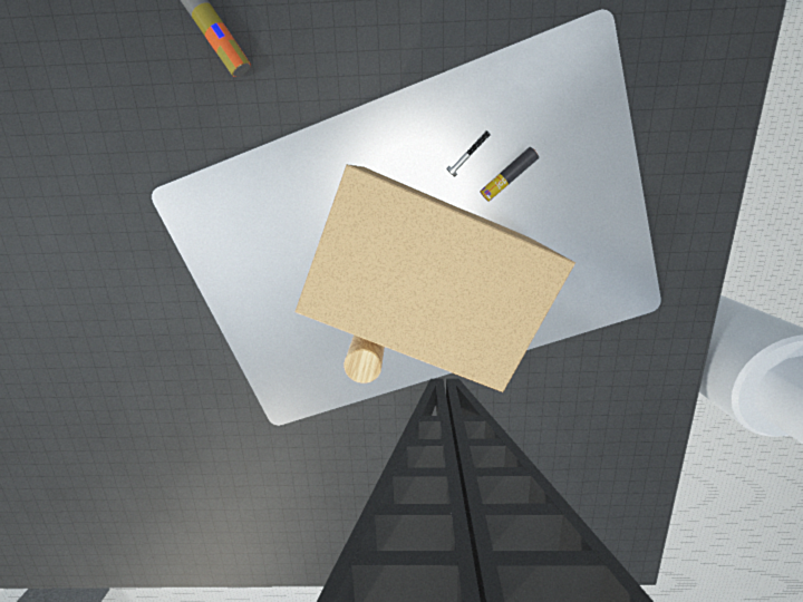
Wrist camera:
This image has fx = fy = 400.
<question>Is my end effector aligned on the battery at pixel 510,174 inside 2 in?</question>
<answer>Nope.</answer>
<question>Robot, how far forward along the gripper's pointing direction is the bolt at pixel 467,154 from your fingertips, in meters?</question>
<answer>0.17 m.</answer>
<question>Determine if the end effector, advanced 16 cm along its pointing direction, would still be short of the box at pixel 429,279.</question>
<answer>Nope.</answer>
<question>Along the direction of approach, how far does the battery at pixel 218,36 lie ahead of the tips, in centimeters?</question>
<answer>16 cm.</answer>
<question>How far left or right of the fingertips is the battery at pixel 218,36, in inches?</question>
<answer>Left 5 in.</answer>
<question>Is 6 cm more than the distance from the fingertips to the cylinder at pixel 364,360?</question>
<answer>Nope.</answer>
